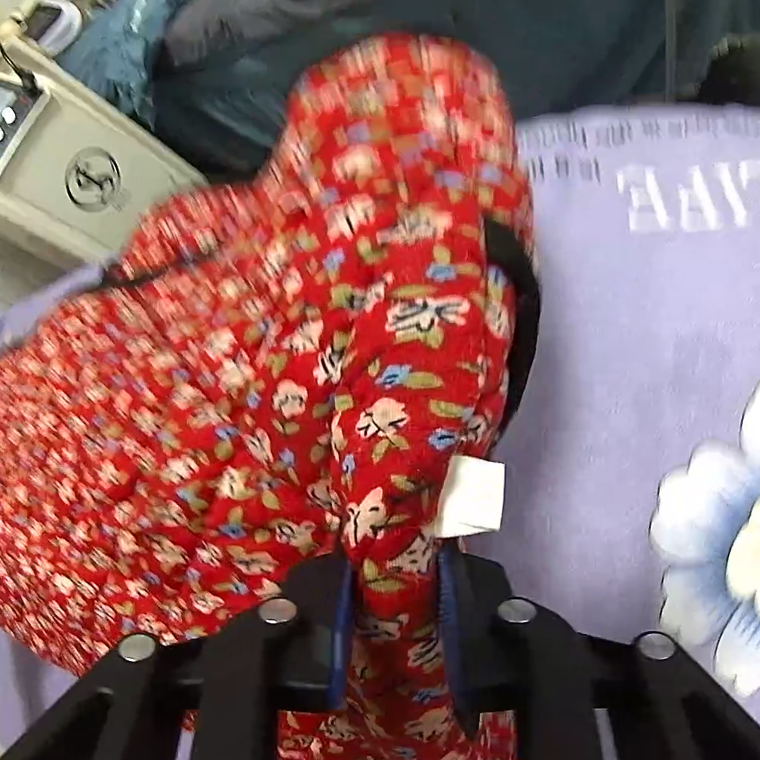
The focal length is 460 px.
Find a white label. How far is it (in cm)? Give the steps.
Pixel: (475, 498)
Edge pixels: (465, 536), (475, 457)
Span in the image = √((475 − 465)² + (536 − 457)²) = 80 px
Physical span ≈ 1.9 cm
Distance = focal length × physical span / span in the image = 460 × 1.9 / 80 = 10.9 cm
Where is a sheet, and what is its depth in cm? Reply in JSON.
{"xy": [736, 290], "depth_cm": 18.4}
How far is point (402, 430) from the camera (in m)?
0.103
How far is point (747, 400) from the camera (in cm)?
17.4
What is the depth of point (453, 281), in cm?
11.7
